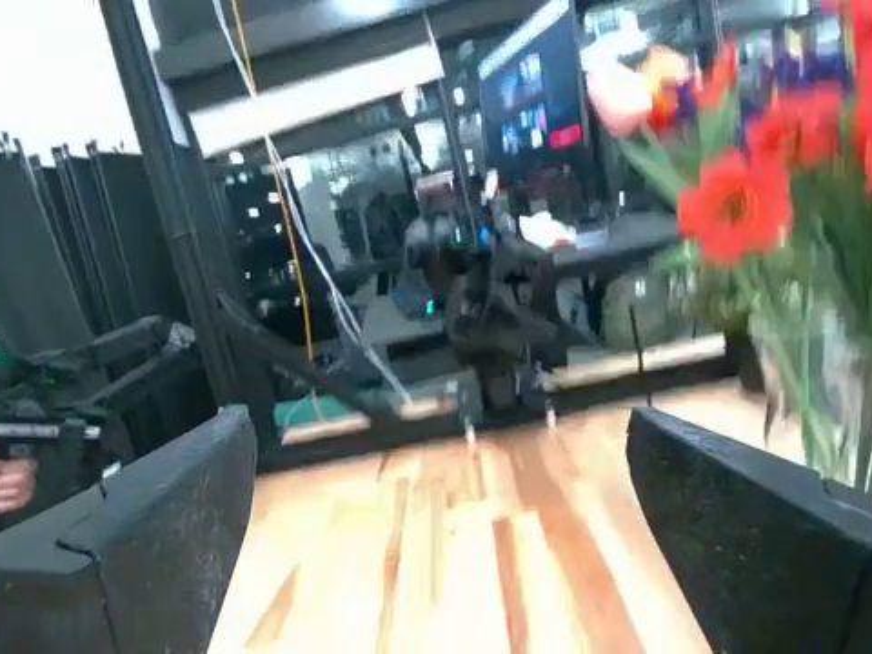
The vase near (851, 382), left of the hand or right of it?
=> right
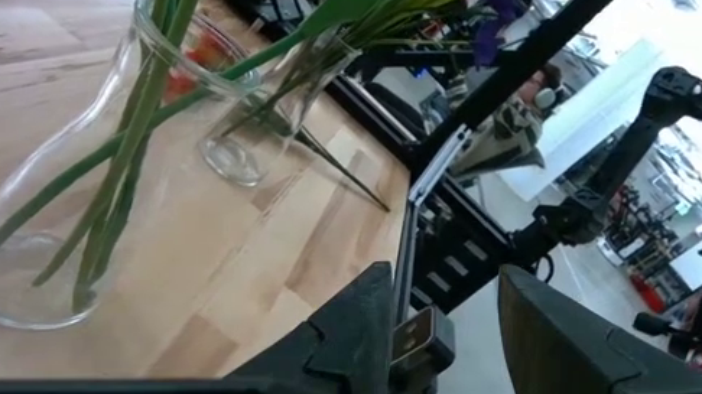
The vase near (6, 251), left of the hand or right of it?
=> left
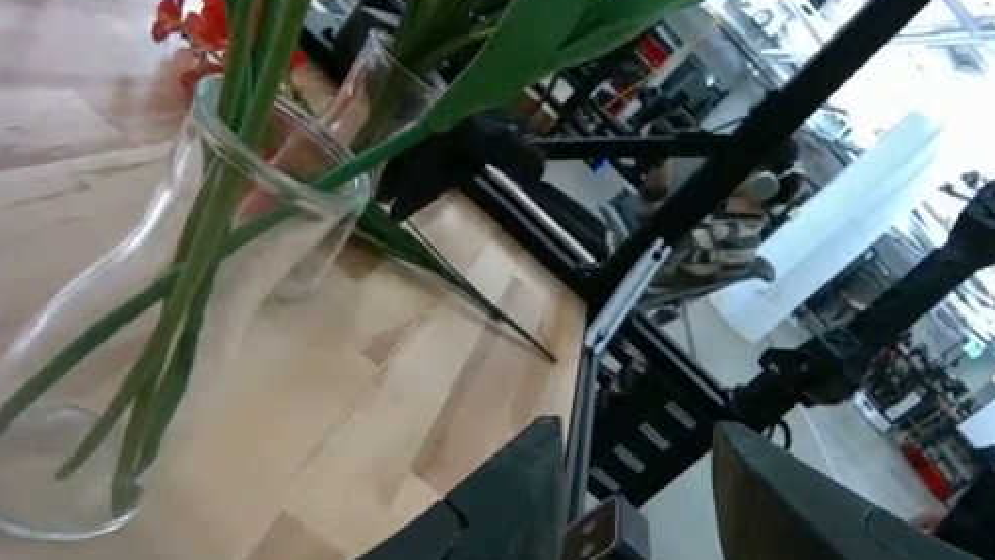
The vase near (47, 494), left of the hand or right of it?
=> left
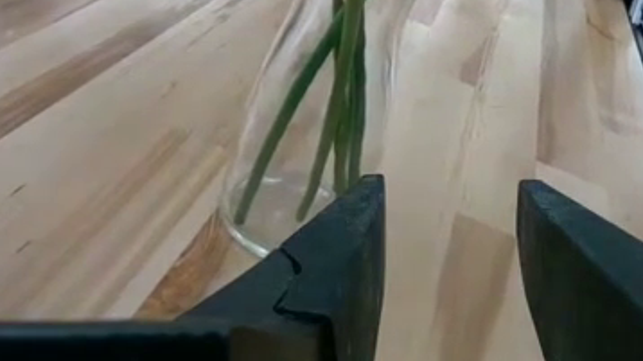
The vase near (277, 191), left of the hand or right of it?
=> left
